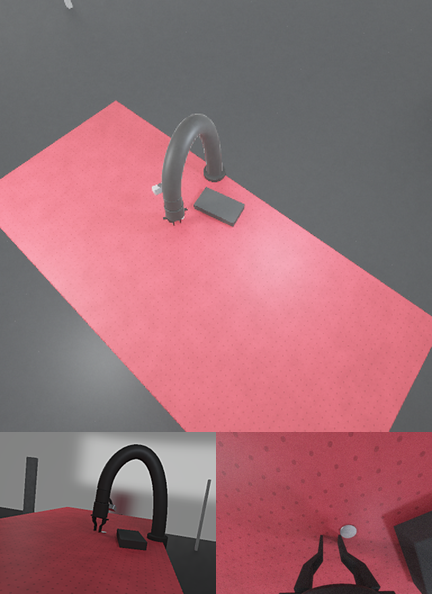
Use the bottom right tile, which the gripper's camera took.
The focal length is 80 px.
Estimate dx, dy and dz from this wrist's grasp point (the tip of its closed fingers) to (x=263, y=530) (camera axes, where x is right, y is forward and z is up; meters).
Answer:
(-0.100, -0.002, 0.014)

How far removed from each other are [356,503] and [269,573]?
0.723 feet

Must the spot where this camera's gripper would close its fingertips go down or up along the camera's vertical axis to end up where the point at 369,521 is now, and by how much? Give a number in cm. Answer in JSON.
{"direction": "up", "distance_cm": 2.8}

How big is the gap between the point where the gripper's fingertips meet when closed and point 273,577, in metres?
0.169

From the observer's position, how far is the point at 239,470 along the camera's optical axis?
0.281ft

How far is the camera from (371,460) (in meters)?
0.078

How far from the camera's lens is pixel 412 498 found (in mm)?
93

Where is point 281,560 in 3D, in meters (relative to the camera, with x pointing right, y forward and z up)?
(-0.079, 0.151, -0.087)

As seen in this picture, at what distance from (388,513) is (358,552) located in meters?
0.077

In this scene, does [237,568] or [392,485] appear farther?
[237,568]

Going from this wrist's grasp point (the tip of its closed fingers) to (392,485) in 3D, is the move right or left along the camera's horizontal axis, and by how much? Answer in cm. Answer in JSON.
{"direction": "right", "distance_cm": 6.4}

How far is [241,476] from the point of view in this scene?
0.088 meters

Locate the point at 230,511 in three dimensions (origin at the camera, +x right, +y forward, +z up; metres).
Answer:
(-0.124, 0.108, 0.002)

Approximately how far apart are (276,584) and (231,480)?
231 millimetres

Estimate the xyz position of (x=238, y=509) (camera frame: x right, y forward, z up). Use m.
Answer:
(-0.113, 0.107, 0.004)

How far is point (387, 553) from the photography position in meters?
0.133

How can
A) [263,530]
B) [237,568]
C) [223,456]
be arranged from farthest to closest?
[237,568] → [263,530] → [223,456]

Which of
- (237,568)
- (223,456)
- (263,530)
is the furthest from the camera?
(237,568)

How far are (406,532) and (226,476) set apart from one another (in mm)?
212

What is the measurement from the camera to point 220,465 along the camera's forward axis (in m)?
0.085

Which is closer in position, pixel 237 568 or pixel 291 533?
pixel 291 533

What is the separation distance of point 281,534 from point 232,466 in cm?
9.5

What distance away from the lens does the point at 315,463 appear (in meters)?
0.081

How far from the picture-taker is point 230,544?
137 millimetres

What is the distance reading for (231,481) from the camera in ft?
0.299

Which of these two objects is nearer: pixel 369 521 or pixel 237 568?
pixel 369 521

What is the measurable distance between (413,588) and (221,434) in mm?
387
